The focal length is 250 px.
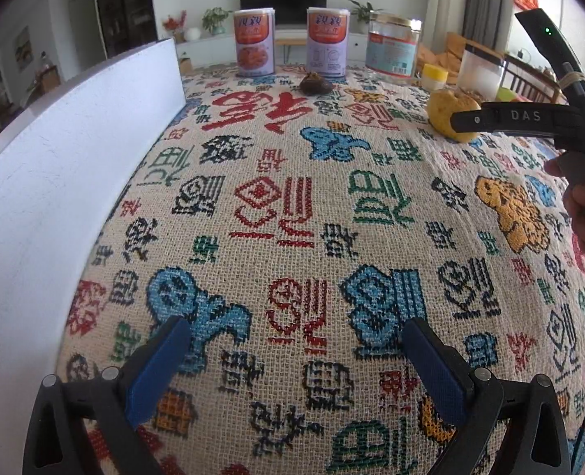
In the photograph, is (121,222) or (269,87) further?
(269,87)

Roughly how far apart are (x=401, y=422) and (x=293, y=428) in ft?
0.155

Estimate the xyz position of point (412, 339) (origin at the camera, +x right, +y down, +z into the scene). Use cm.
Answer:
(5.2, 4.4, 9.5)

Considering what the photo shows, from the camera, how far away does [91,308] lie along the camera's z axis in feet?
0.369

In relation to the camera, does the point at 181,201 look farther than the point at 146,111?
No

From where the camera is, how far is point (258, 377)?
0.096 meters

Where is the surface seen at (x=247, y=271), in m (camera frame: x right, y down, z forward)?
(-0.023, 0.018, 0.130)

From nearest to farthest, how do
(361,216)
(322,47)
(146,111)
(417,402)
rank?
(417,402)
(361,216)
(146,111)
(322,47)

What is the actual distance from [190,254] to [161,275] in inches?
0.81

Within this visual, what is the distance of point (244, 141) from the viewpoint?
21.1cm

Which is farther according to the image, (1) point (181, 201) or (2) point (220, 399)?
(1) point (181, 201)

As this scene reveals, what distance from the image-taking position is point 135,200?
0.553 feet

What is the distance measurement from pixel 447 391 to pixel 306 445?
2.32 inches

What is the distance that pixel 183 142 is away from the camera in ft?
0.715

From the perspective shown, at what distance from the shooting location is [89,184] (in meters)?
0.131

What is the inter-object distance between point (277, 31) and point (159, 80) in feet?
8.399

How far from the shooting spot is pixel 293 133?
0.714 ft

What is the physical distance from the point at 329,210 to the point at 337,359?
0.090 meters

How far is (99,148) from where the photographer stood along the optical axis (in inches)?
5.42

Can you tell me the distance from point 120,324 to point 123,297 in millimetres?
17

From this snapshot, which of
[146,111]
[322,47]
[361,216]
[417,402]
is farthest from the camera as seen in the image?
[322,47]

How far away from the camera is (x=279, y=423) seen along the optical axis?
0.275 feet

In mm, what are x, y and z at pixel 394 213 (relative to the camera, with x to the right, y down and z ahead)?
(67, -16, 156)
